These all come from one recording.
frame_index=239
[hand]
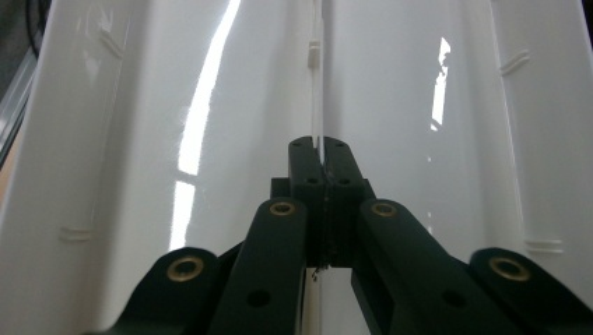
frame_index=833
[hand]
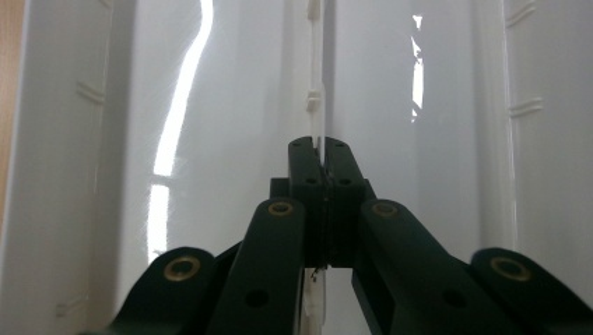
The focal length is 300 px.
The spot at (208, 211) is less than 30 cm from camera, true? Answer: Yes.
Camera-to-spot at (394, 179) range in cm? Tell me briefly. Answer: About 18.2 cm from the camera.
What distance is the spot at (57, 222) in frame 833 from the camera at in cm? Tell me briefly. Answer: About 14.5 cm from the camera.
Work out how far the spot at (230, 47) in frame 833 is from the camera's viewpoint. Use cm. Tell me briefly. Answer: Around 18.6 cm.
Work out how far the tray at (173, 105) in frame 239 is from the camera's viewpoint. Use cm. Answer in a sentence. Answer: The depth is 17.4 cm.
